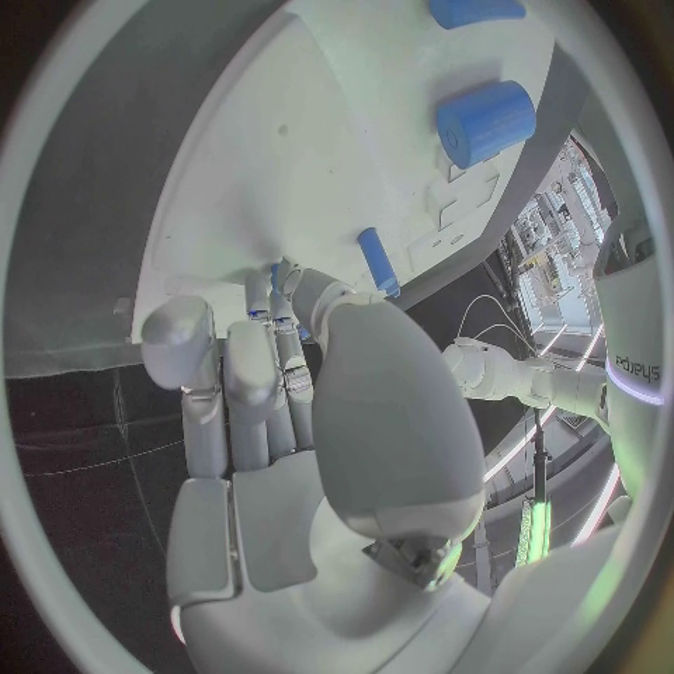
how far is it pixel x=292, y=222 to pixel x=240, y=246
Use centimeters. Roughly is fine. 4 cm.
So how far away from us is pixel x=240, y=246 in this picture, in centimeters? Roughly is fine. 11 cm.
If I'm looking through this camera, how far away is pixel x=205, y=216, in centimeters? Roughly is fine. 8 cm.
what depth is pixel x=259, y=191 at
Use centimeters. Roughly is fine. 8 cm.
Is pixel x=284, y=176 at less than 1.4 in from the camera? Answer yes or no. No.
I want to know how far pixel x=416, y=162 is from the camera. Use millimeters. 105 mm.
